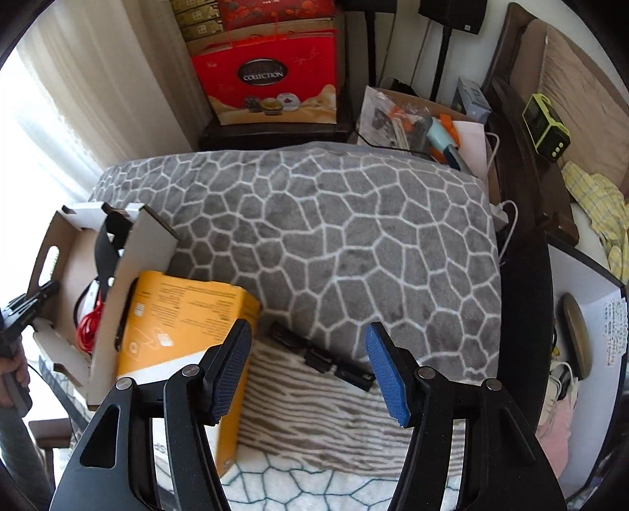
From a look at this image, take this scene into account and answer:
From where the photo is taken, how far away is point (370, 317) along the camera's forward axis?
0.180 m

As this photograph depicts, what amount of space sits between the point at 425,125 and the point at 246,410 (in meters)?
0.625

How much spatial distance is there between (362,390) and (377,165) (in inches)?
8.50

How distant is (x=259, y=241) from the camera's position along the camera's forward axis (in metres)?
0.213

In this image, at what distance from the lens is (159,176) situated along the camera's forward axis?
26.7cm

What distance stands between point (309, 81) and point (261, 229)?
1.399 ft

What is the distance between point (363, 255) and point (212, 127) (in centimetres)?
63.2

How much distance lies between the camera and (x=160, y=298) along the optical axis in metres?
0.157

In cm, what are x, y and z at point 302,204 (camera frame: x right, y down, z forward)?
(-0.6, -5.4, 22.4)

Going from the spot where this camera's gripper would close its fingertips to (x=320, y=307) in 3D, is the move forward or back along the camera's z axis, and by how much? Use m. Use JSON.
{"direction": "forward", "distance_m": 0.058}

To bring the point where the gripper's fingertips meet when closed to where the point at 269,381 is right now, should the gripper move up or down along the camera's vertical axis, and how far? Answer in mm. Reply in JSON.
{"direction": "down", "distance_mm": 55}

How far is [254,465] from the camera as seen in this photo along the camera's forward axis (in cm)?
13.7

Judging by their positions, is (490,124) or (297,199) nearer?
(297,199)

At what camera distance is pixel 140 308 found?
0.508 ft

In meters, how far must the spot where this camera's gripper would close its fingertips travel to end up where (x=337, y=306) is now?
0.061

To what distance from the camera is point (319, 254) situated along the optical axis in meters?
0.204

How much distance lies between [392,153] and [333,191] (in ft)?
0.371

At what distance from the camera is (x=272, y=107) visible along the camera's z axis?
0.510 metres

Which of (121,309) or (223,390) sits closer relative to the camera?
(223,390)

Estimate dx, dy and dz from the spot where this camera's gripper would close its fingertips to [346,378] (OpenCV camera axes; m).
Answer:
(0.027, 0.050, 0.033)

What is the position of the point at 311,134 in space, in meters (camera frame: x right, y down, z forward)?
(0.008, -0.310, 0.535)

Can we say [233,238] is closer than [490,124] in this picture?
Yes

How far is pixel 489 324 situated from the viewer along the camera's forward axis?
16.5 cm

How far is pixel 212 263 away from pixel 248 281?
0.135ft

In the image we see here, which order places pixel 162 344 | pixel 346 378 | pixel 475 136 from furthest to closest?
pixel 475 136 > pixel 346 378 > pixel 162 344

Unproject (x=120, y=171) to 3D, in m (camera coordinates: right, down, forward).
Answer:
(-0.318, -0.152, 0.295)

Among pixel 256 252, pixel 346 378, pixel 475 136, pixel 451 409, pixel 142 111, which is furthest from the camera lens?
pixel 475 136
